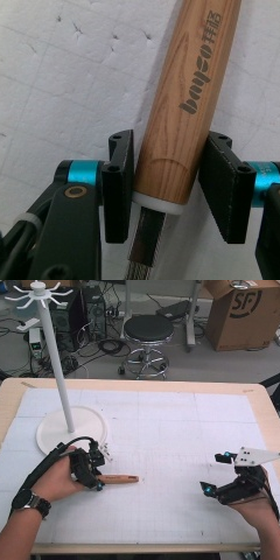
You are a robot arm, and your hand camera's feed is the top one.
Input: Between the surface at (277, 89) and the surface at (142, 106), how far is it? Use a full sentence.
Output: From the surface at (142, 106) to the surface at (277, 89) it is 6.1 centimeters.
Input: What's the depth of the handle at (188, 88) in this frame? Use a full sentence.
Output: The camera sees the handle at (188, 88) at a depth of 7.9 centimeters.
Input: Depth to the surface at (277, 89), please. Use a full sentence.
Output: The distance from the camera to the surface at (277, 89) is 11.2 centimeters.
